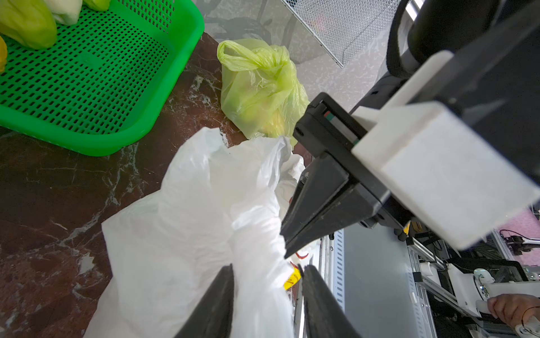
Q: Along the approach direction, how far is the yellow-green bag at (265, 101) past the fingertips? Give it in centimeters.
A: 37.0 cm
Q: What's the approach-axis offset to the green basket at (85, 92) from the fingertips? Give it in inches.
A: 9.9 in
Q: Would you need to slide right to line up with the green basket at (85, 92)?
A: no
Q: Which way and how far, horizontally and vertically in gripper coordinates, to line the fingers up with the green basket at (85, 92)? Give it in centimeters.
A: 28.8 cm to the left / 5.4 cm up
